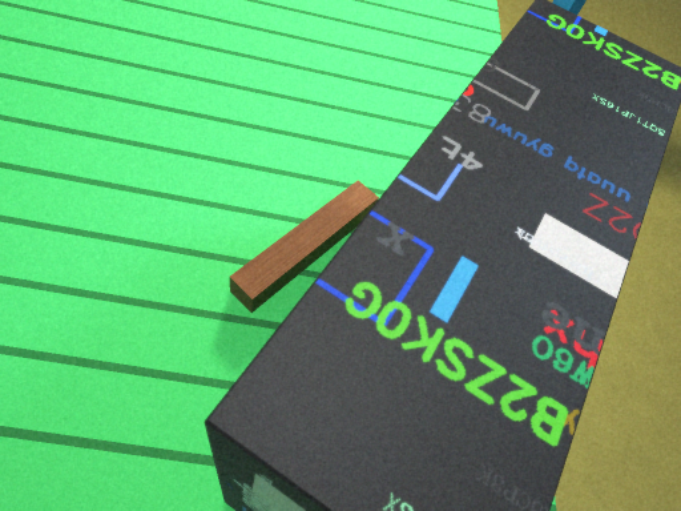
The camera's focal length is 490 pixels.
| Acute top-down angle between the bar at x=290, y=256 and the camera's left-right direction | 47° |
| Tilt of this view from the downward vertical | 33° |
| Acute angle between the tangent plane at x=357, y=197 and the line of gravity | 90° |
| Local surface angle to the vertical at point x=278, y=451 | 90° |
